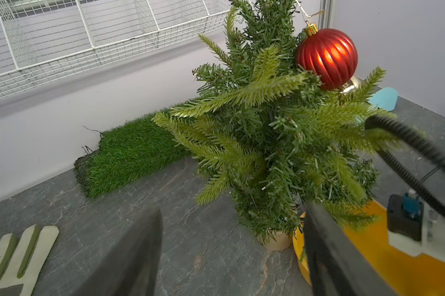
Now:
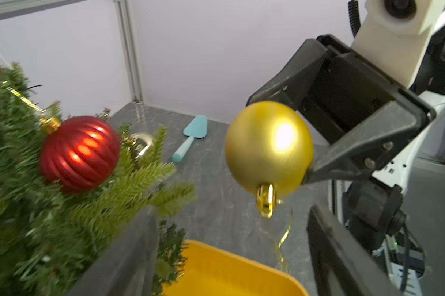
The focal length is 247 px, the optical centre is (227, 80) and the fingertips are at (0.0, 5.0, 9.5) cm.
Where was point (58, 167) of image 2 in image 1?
[314, 60]
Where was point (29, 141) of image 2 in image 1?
[287, 41]
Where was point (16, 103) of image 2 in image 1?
[293, 7]
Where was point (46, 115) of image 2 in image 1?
[310, 20]
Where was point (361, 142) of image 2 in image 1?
out of view
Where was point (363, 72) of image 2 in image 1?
out of view
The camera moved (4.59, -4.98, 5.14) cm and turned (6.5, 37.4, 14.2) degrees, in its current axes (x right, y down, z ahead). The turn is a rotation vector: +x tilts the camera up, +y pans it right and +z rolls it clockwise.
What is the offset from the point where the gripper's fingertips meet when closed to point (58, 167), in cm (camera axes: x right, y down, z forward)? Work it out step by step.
In image 1: (314, 60)
Lens distortion: small
Corrected for the turn = (314, 60) rotated by (-6.5, -37.4, -14.2) degrees = (144, 89)
Parallax in x = 144 - 58 = 86 px
Pixels from centre = 144 - 227 = -83 px
Depth = (focal length * move right - pixels from centre * move ahead) / parallax = (247 * 4.59 - (-83) * 5.14) / 86 = (1133.73 - (-426.62)) / 86 = 1560.35 / 86 = 18.1 cm
Right of the camera ~ -12.4 cm
Down from the camera ~ 6.0 cm
From the fingertips = (right, down, depth) - fingertips = (-12.4, 6.0, 18.1) - (0.0, 5.0, 9.5) = (-12.4, 1.0, 8.6) cm
Between the fingers? no
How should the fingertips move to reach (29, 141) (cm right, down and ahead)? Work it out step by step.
In image 1: (287, 41)
Lens distortion: small
Corrected for the turn = (287, 41) rotated by (-6.5, -37.4, -14.2) degrees = (111, 76)
Parallax in x = 111 - 29 = 82 px
Pixels from centre = 111 - 227 = -116 px
Depth = (focal length * move right - pixels from centre * move ahead) / parallax = (247 * 4.59 - (-116) * 5.14) / 82 = (1133.73 - (-596.24)) / 82 = 1729.97 / 82 = 21.1 cm
Right of the camera ~ -17.0 cm
Down from the camera ~ 4.9 cm
From the fingertips = (right, down, depth) - fingertips = (-17.0, 4.9, 21.1) - (0.0, 5.0, 9.5) = (-17.0, -0.1, 11.6) cm
Between the fingers? no
